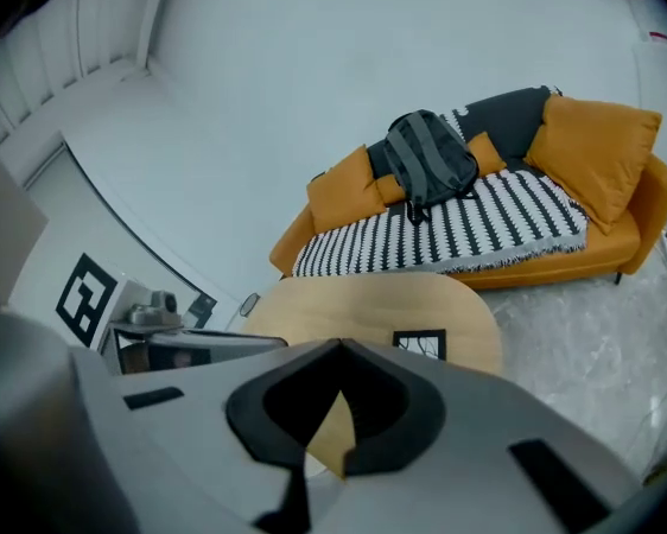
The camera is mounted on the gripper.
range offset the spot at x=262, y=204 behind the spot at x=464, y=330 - 118.1 cm
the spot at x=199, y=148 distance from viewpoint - 118.6 cm
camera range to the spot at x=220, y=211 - 135.0 cm
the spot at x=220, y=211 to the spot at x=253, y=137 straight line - 67.5 cm
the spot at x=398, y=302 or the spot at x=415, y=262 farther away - the spot at x=415, y=262
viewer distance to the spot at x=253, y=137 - 106.9 cm
